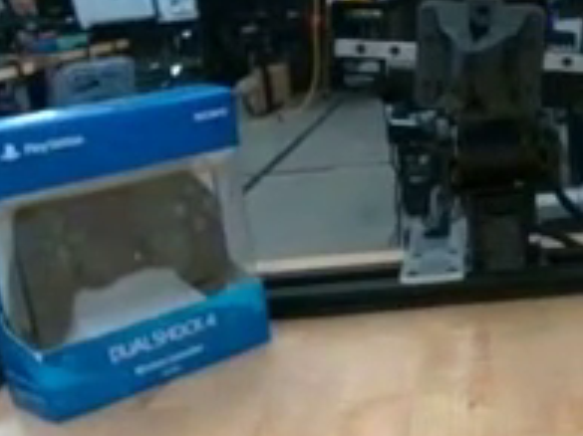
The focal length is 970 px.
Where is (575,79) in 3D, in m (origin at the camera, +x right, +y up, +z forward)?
(0.167, 0.083, 0.566)

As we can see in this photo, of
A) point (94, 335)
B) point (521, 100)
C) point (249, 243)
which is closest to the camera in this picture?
point (521, 100)

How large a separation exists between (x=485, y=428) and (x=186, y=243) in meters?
0.261

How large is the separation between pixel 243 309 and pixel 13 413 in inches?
6.48

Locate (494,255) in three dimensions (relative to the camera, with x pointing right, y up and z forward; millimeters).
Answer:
(158, -28, 742)

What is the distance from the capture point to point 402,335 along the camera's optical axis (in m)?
0.691

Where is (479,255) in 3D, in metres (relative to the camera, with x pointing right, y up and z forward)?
(0.147, -0.029, 0.748)

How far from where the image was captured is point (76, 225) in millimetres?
642

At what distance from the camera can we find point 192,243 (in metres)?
0.694

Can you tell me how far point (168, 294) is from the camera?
69.0 centimetres

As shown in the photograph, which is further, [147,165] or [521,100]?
[147,165]

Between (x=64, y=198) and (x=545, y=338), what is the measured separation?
32.0 cm

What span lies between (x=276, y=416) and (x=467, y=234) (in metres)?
0.247

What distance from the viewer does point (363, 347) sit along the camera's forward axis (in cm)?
68.2

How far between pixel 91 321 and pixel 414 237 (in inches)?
11.48

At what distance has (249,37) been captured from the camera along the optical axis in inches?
212.18

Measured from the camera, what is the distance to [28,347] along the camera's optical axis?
63.4cm

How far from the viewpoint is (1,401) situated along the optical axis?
685mm

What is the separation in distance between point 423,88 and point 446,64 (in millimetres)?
21

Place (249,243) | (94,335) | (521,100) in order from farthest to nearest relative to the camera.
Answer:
(249,243) → (94,335) → (521,100)

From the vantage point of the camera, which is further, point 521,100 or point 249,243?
point 249,243

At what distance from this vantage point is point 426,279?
74.6 cm
